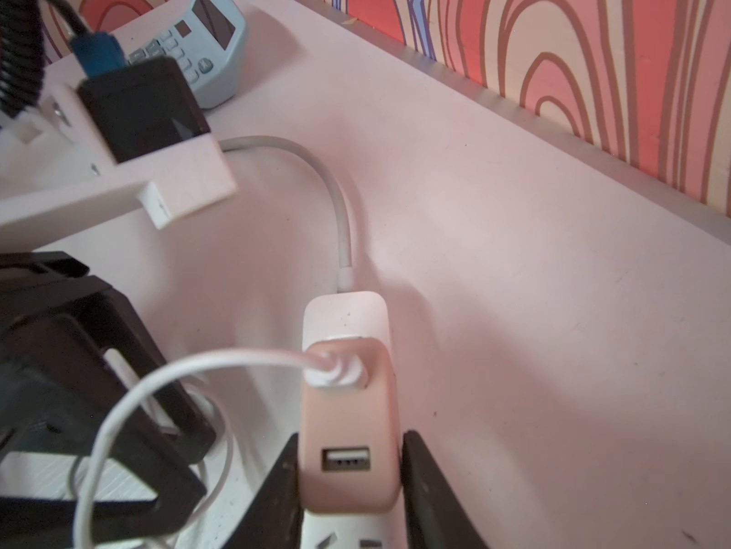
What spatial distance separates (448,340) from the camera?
15.7cm

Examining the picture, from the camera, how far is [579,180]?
0.192m

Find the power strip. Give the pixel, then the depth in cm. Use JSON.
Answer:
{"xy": [344, 315], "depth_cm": 14.3}

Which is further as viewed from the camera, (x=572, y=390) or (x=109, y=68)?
(x=572, y=390)

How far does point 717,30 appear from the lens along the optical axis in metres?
0.155

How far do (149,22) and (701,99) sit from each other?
1.761ft

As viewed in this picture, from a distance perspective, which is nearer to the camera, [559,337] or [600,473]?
[600,473]

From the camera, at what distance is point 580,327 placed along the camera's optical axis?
15.3 cm

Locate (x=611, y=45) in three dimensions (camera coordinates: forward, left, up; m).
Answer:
(0.188, -0.149, 0.129)

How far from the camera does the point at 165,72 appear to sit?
0.103 m

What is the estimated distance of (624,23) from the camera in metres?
0.179

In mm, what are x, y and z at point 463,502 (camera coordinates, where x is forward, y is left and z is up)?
(127, -40, -87)

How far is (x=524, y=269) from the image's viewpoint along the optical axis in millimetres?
170

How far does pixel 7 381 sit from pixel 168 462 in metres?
0.052

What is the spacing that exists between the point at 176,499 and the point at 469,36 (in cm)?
33.3

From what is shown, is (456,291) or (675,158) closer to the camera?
(456,291)

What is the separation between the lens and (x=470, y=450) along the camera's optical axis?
13.5 cm

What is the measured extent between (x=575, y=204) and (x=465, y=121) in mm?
93
